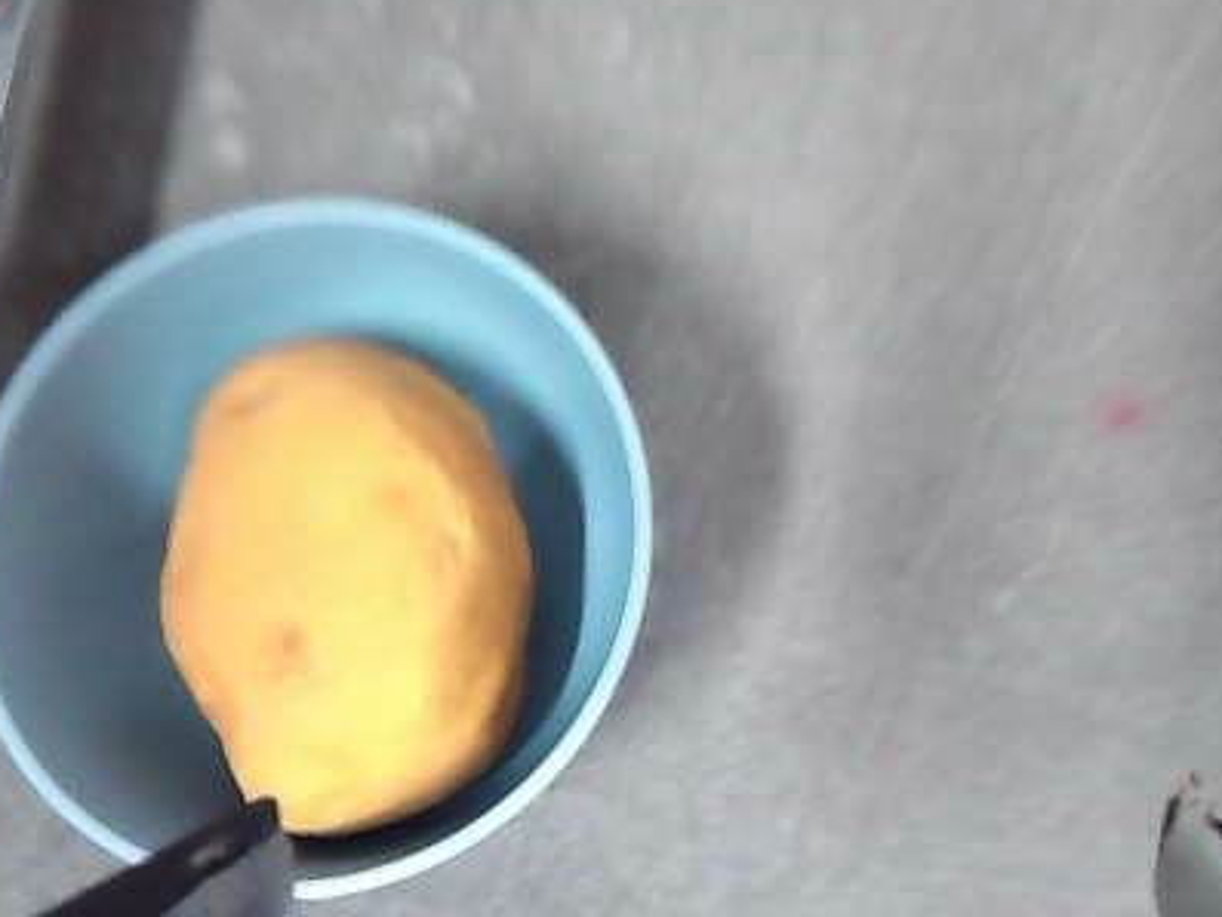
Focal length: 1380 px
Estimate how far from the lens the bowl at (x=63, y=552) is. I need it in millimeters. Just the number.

261

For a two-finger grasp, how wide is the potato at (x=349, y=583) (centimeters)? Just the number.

7

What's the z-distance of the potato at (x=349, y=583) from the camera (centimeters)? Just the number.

23

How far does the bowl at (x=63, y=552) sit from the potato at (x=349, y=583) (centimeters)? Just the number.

7

